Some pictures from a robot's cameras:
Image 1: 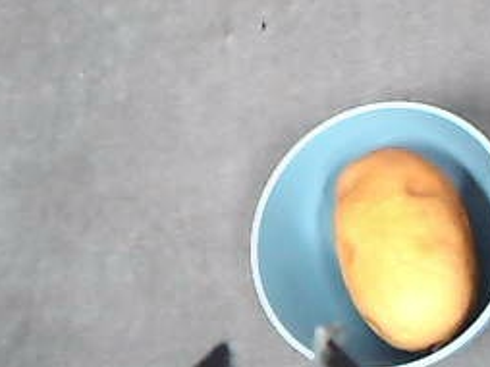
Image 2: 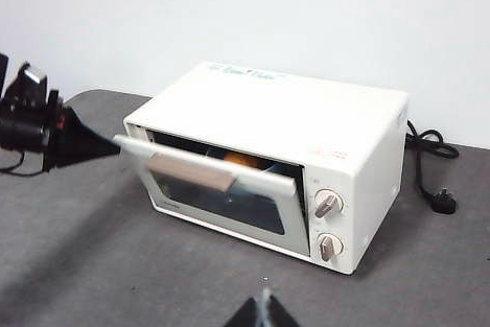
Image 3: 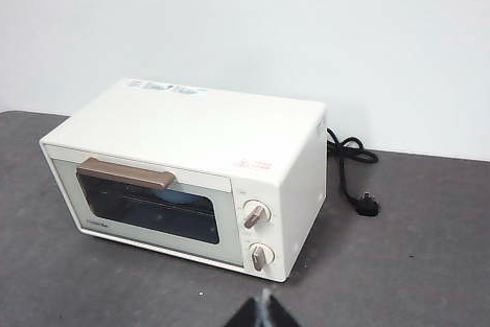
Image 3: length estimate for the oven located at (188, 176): 0.42 m.
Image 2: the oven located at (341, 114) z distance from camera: 0.63 m.
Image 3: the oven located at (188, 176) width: 0.26 m.
